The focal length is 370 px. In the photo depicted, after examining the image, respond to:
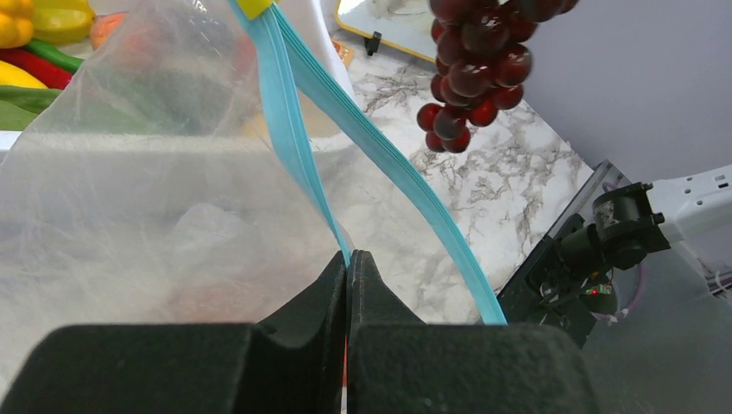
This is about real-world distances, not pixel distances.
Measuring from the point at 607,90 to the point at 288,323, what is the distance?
806 millimetres

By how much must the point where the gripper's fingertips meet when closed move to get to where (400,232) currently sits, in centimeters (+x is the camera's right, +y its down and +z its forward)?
(4.7, 0.7, 32.2)

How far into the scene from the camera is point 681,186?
0.424 m

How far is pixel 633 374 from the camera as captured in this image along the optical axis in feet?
1.669

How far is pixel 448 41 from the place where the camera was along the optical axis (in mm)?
182

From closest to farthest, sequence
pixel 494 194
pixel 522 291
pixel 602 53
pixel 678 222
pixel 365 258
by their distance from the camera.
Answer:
pixel 365 258 < pixel 678 222 < pixel 522 291 < pixel 494 194 < pixel 602 53

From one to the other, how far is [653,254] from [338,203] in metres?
0.592

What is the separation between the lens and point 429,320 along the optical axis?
42.8 cm

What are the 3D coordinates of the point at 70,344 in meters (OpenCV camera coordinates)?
(-0.026, 0.012, 0.033)

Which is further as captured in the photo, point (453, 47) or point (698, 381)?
point (698, 381)

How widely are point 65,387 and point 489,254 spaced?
0.520 metres

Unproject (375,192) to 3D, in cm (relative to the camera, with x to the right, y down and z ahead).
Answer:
(0.7, -2.5, 48.5)

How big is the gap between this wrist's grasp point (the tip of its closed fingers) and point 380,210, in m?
0.326

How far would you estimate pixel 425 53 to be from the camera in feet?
2.078

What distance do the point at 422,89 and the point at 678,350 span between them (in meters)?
0.574

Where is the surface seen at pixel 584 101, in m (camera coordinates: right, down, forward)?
(0.420, -0.216, 0.723)

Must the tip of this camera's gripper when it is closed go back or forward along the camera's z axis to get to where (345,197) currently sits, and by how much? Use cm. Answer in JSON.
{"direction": "forward", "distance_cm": 31.4}

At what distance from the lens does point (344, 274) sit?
117 millimetres

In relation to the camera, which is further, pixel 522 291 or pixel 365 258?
pixel 522 291

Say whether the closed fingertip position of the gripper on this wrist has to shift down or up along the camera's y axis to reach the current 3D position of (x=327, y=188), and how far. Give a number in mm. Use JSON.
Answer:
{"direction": "up", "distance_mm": 47}

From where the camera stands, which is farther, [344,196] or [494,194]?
[494,194]

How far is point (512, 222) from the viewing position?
0.563 m

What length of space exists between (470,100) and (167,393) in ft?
0.635

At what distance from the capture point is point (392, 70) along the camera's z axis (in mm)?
625

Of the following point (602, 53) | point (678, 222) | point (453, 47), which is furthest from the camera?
point (602, 53)

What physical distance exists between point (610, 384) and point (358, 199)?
0.410 m

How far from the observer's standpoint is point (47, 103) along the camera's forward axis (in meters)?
0.323
